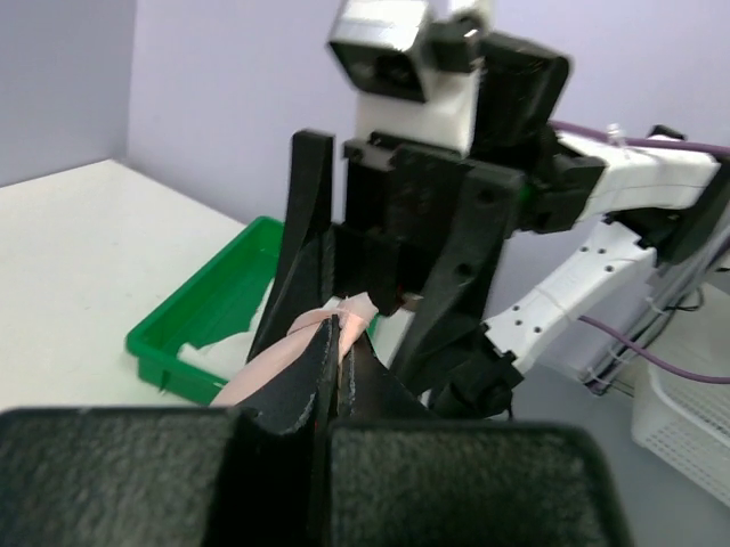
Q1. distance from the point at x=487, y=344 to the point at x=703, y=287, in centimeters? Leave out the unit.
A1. 47.4

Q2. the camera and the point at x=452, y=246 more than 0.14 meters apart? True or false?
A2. True

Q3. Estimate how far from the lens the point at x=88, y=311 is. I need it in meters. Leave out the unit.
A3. 0.546

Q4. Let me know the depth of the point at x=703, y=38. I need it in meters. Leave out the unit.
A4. 0.540

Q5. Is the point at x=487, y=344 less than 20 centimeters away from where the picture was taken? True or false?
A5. False

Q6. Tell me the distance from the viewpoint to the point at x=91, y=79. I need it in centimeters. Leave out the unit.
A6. 73.8

